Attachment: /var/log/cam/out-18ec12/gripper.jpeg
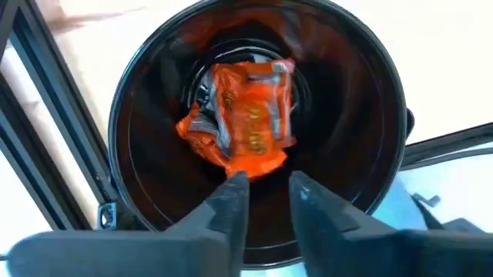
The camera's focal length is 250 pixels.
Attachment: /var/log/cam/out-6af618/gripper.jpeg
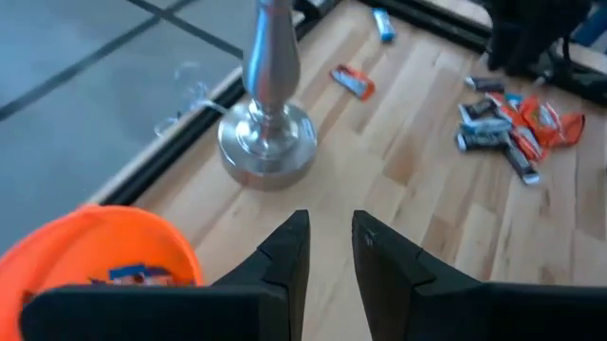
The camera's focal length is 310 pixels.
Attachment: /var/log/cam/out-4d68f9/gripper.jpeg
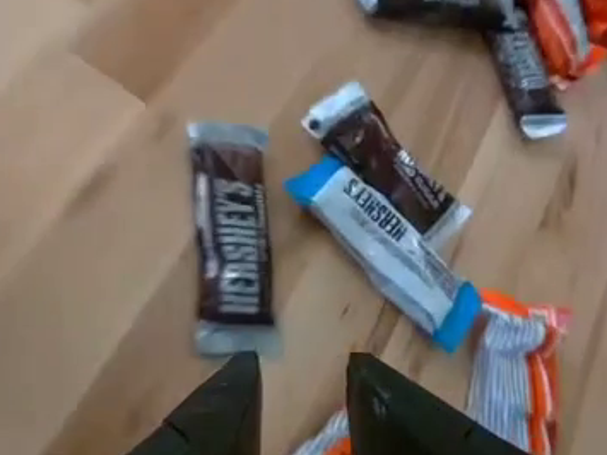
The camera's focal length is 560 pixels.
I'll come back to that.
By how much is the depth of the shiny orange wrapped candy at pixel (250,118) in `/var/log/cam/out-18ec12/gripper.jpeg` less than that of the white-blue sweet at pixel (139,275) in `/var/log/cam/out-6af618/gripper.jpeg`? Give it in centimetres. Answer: 8.8 centimetres
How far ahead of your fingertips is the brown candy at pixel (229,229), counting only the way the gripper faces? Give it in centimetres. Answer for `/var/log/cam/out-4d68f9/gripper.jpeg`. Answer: around 10.1 centimetres
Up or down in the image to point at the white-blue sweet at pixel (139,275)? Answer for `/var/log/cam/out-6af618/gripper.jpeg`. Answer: down
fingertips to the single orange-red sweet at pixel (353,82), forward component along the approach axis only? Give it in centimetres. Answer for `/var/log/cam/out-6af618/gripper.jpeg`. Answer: around 42.5 centimetres
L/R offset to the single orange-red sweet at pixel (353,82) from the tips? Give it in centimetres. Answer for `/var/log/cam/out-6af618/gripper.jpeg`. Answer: right 6.6 centimetres
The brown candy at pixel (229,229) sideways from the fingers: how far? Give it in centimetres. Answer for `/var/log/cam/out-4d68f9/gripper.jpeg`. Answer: left 2.1 centimetres
